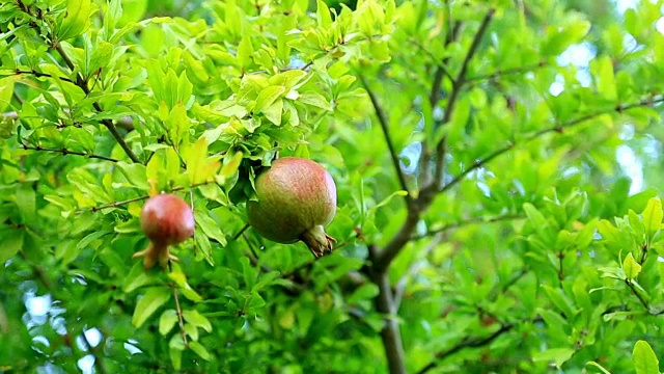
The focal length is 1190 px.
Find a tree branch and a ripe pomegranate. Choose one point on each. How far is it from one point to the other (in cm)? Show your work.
Tree branch: pixel (453, 98), depth ≈ 170.9 cm
Ripe pomegranate: pixel (295, 204), depth ≈ 108.7 cm
Gap in the image plane ≈ 25.4 cm
Depth gap = 170.9 - 108.7 = 62.2 cm
Distance = √(gap in the image plane² + depth gap²) = √(25.4² + 62.2²) = 67.2 cm
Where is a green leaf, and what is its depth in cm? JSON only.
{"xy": [200, 162], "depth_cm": 102.9}
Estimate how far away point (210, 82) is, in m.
1.282
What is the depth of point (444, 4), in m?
1.633
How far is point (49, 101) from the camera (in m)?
1.153
